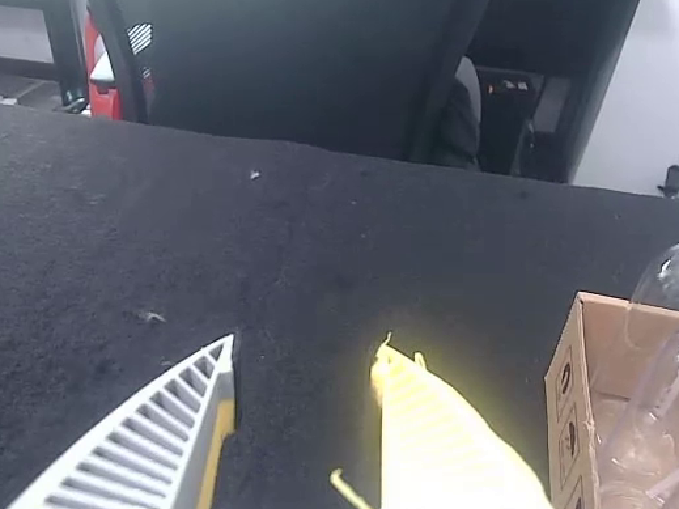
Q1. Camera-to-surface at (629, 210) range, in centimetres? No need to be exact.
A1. 43 cm

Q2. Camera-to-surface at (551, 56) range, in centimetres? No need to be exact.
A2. 155 cm

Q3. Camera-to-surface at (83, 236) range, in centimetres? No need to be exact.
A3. 34 cm

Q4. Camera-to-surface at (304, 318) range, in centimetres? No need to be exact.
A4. 31 cm

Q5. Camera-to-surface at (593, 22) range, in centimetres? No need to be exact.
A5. 149 cm

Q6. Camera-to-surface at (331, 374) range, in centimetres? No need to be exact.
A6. 28 cm

